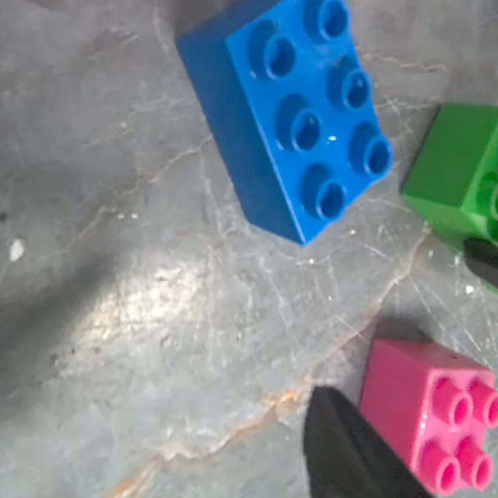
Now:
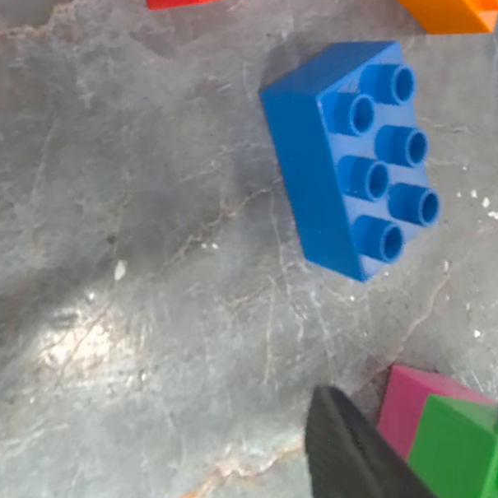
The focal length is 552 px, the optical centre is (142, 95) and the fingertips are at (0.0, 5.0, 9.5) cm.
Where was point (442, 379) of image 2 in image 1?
[429, 341]
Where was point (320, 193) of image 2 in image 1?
[246, 148]
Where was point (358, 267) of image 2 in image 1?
[295, 227]
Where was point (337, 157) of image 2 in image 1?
[255, 107]
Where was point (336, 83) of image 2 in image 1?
[250, 23]
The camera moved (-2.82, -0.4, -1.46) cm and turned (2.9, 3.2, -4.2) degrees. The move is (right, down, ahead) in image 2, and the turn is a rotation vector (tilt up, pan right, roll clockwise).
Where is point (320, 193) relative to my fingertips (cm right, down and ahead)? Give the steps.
Match in image 1: (246, 148)
Lens distortion: small
Corrected for the turn = (246, 148) rotated by (-2.9, -3.2, 4.2) degrees = (210, 182)
Disparity in x = 210 − 320 = -110 px
Pixels from centre = 210 − 142 = 68 px
Depth = (focal length × move right − pixels from centre × move ahead) ÷ disparity = (552 × (-2.82) − 68 × (-1.46)) ÷ (-110) = (-1556.64 − (-99.28)) ÷ (-110) = -1457.36 ÷ (-110) = 13.2 cm
Right of the camera ≈ 4.3 cm
Down from the camera ≈ 2.2 cm
Offset = (right, down, depth) − fingertips = (4.3, 2.2, 13.2) − (0.0, 5.0, 9.5) = (4.3, -2.8, 3.7) cm
If I closed now, would that point be between the fingertips? no
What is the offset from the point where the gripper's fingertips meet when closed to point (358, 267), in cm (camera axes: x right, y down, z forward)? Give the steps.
Match in image 1: (295, 227)
Lens distortion: small
Corrected for the turn = (295, 227) rotated by (-2.9, -3.2, 4.2) degrees = (253, 265)
Disparity in x = 253 − 358 = -105 px
Pixels from centre = 253 − 142 = 111 px
Depth = (focal length × move right − pixels from centre × move ahead) ÷ disparity = (552 × (-2.82) − 111 × (-1.46)) ÷ (-105) = (-1556.64 − (-162.06)) ÷ (-105) = -1394.58 ÷ (-105) = 13.3 cm
Right of the camera ≈ 5.2 cm
Down from the camera ≈ 3.9 cm
Offset = (right, down, depth) − fingertips = (5.2, 3.9, 13.3) − (0.0, 5.0, 9.5) = (5.2, -1.1, 3.8) cm
If I closed now, would that point be between the fingertips? no
